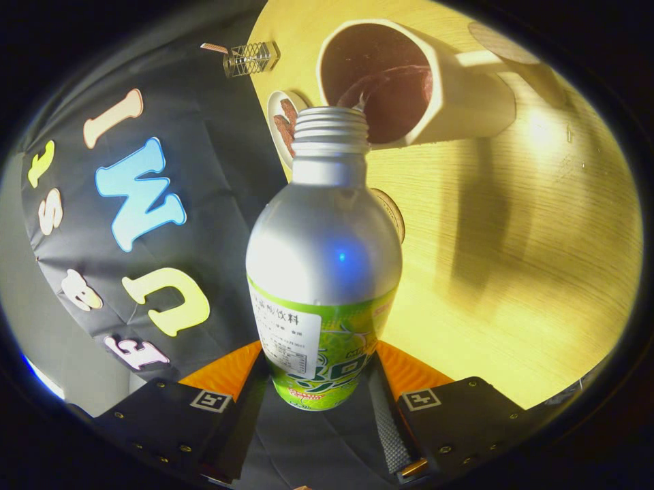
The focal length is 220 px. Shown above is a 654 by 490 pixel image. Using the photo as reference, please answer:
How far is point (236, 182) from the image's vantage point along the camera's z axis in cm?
64.4

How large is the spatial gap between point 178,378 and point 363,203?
1.31 metres

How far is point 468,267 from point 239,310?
0.78 metres

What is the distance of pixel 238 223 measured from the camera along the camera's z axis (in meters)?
0.68

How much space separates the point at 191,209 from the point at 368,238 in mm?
720

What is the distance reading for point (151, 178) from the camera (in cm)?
53.9

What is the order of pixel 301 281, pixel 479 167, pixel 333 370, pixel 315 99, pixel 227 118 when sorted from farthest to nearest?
pixel 227 118 > pixel 315 99 > pixel 479 167 > pixel 333 370 > pixel 301 281

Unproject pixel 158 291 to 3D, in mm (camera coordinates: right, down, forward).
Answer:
(-628, 193, 641)

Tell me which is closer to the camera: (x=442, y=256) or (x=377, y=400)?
(x=377, y=400)

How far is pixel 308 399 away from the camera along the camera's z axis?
0.361 ft

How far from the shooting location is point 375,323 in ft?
0.28

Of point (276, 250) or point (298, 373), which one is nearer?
point (276, 250)

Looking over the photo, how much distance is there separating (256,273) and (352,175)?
0.173ft

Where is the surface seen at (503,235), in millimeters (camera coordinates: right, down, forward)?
(165, -12, 160)

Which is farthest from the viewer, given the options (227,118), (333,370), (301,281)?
(227,118)

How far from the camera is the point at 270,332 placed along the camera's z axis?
0.09 meters

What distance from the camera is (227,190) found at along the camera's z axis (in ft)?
2.11

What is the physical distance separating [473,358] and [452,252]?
20.8 cm

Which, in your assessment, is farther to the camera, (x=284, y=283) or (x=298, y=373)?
(x=298, y=373)

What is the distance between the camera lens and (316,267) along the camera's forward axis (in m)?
0.07

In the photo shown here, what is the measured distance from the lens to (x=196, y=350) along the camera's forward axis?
749mm

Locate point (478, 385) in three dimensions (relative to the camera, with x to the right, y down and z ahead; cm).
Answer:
(7.0, 7.1, 6.2)

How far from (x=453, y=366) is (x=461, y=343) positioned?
0.09 meters
